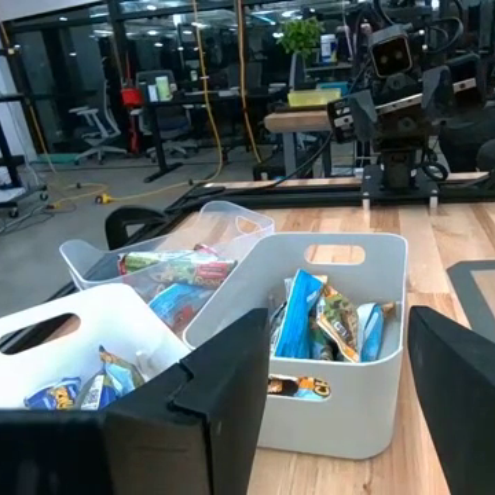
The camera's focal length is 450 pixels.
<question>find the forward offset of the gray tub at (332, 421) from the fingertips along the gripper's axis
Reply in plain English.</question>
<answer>To be level with the gray tub at (332, 421), the gripper must still advance 4.5 in.</answer>
